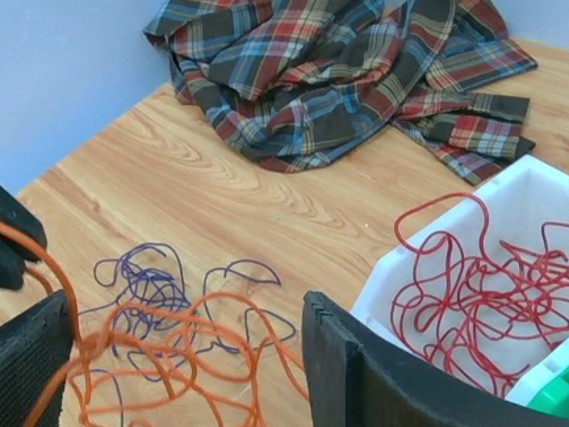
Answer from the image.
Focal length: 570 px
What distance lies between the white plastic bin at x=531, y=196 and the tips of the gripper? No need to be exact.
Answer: Something like 34 cm.
